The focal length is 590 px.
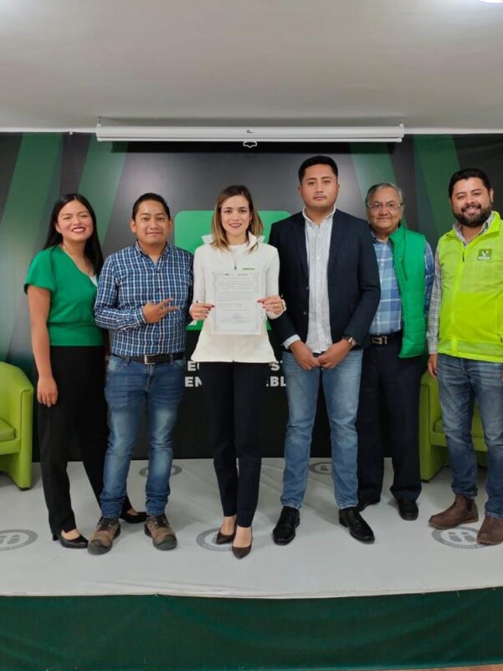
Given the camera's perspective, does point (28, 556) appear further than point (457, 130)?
No

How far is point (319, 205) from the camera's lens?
261cm

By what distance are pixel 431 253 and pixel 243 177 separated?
5.26 ft

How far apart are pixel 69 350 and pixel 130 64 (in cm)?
141

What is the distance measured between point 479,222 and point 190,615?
6.74ft

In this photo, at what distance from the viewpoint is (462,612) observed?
7.40 ft

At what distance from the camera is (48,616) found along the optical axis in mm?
2244

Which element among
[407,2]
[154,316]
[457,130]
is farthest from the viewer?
[457,130]

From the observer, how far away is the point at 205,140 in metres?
3.78

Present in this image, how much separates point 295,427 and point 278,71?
1757mm

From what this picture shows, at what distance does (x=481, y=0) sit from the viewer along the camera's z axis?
1975 mm

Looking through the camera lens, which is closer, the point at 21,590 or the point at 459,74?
the point at 21,590

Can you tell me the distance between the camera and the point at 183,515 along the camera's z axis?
121 inches

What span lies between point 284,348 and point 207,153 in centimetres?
194

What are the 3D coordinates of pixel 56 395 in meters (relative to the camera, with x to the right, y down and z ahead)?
(-0.84, 0.26, 2.58)

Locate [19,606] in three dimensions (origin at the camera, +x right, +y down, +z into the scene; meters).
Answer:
(-0.86, 1.00, 2.26)

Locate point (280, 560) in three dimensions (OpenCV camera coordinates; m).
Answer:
(0.13, 0.95, 2.54)

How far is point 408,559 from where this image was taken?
99.4 inches

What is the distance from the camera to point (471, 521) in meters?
2.91

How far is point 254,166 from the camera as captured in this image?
4.03m

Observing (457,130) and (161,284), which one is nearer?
(161,284)

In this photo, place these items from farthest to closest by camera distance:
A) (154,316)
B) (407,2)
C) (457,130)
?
(457,130) > (154,316) > (407,2)

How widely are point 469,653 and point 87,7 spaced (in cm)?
283
